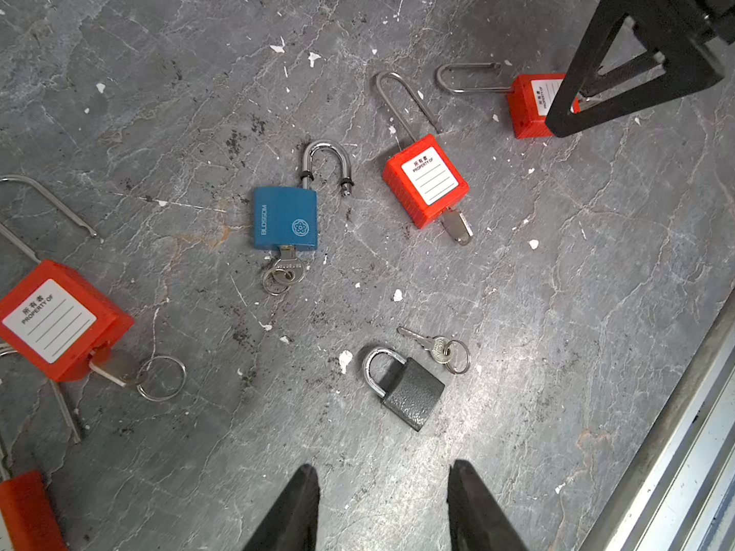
Suppose the picture is rotated 360 degrees. Which side of the gripper would the blue padlock @ <286, 218> then be on, right or left?
left
Suppose the loose key @ <434, 346> gets towed away from the blue padlock @ <286, 218>. Which side of the loose key @ <434, 346> is at the front, right or left?
right
When handing tools across in bottom-to-top image order, which of the small black padlock @ <411, 387> or the blue padlock @ <286, 218> passes over first?
the small black padlock
If the picture were flipped upside down, would the loose key @ <434, 346> be above the blue padlock @ <286, 218>?
yes
